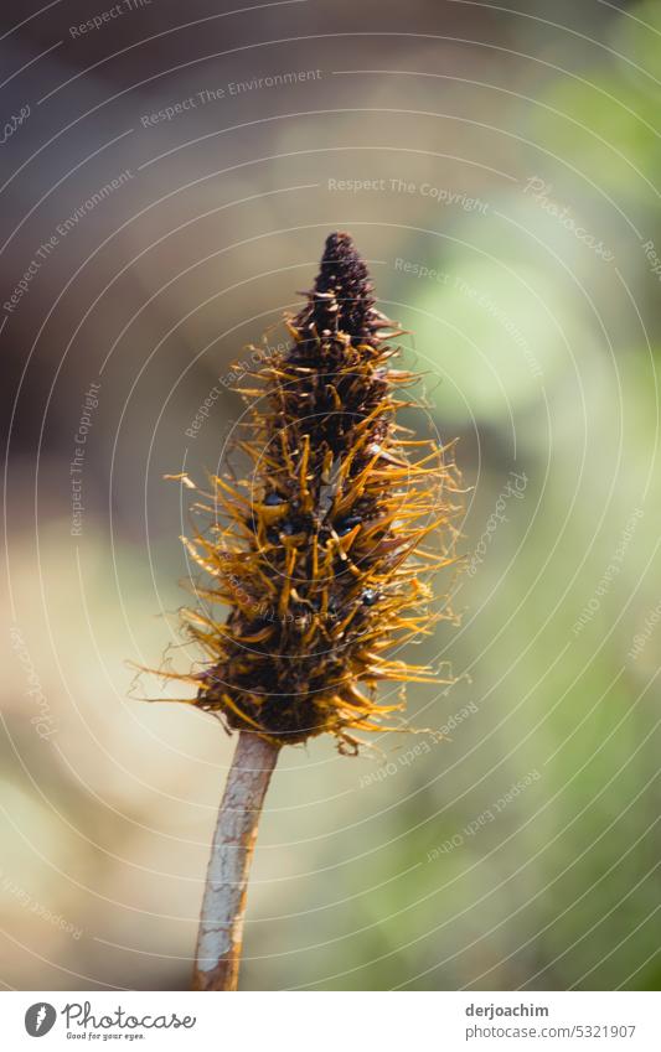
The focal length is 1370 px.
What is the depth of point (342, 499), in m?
0.21
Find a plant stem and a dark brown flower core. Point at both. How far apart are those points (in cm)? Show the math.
Plant stem: pixel (231, 865), depth ≈ 21.8 cm
Dark brown flower core: pixel (323, 527), depth ≈ 20.9 cm
Gap across the image ≈ 5.6 cm
Depth gap = 21.8 - 20.9 = 0.9 cm
Straight-line distance = sqrt(gap across the image^2 + depth gap^2) = sqrt(5.6^2 + 0.9^2) = 5.7 cm
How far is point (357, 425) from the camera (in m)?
0.21
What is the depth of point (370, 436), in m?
0.21
